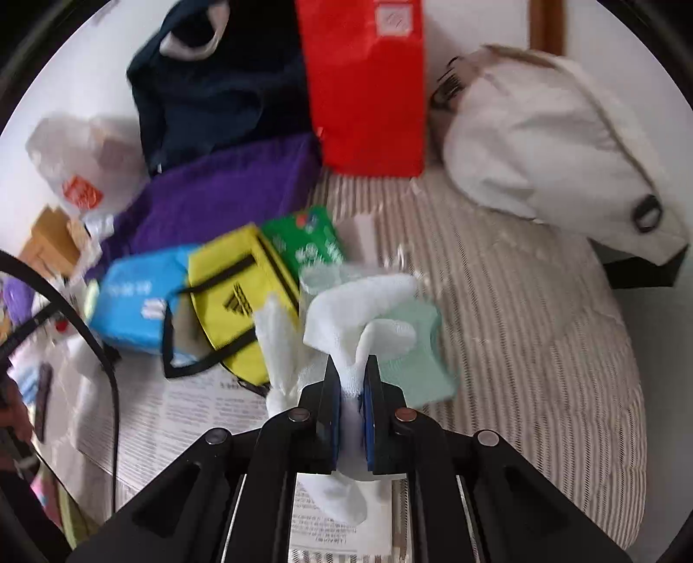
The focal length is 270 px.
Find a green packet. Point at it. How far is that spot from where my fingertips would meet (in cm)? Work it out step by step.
Where the fingertips would meet: pixel (354, 368), depth ≈ 12.9 cm
Green packet: pixel (312, 247), depth ≈ 20.1 cm
Forward = object depth - fingertip depth = 20.1 - 12.9 = 7.2 cm
Right of the fingertips ≈ -3.2 cm
Down from the fingertips ≈ -7.3 cm
Straight-line distance = sqrt(forward^2 + right^2 + down^2) = sqrt(7.2^2 + (-3.2)^2 + (-7.3)^2) = 10.7 cm
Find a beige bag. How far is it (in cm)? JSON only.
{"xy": [554, 143], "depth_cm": 13.7}
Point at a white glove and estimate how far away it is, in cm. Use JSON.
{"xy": [363, 312], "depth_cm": 11.8}
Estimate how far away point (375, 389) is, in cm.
8.8
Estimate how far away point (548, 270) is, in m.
0.196
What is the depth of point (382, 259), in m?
0.225
